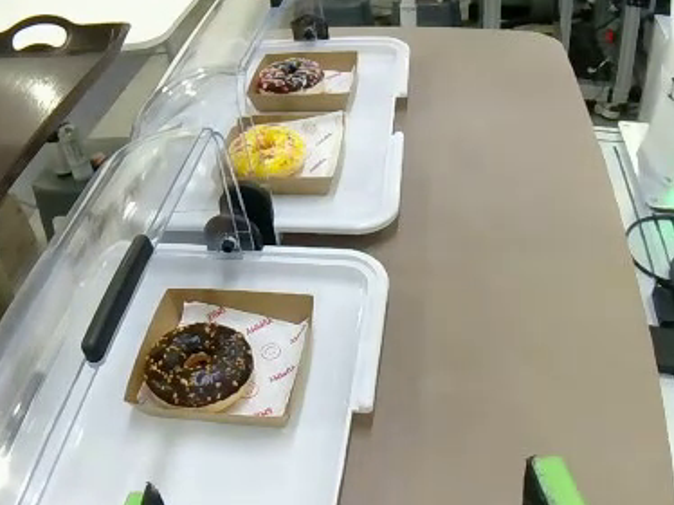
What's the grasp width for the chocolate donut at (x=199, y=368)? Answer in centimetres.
9.1 centimetres

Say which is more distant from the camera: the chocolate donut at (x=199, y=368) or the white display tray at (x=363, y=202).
The white display tray

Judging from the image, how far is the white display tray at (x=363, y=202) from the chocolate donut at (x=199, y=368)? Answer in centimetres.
27.3 centimetres

